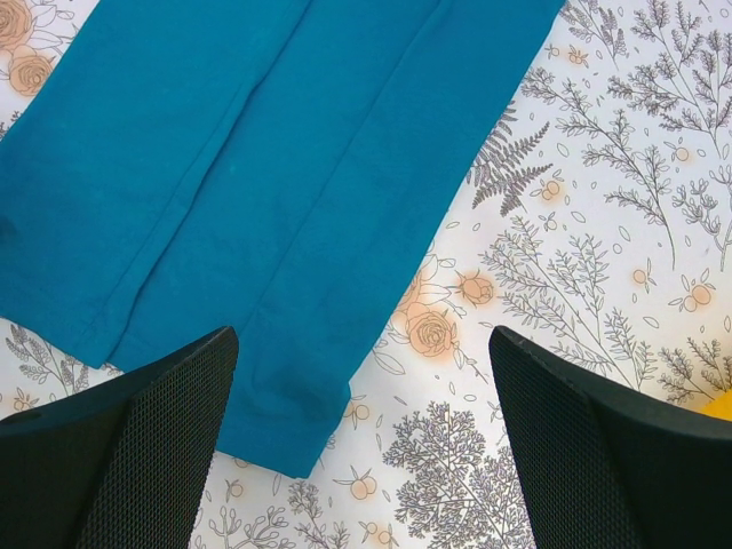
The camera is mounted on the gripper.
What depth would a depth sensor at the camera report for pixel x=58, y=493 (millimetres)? Approximately 64mm.
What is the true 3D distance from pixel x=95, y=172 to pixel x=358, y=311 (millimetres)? Approximately 179mm.
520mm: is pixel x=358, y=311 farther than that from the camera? No.
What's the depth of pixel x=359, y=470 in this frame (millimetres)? Approximately 259mm.
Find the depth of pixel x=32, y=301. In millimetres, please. Approximately 255mm.
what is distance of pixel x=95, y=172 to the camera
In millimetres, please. Approximately 267mm.
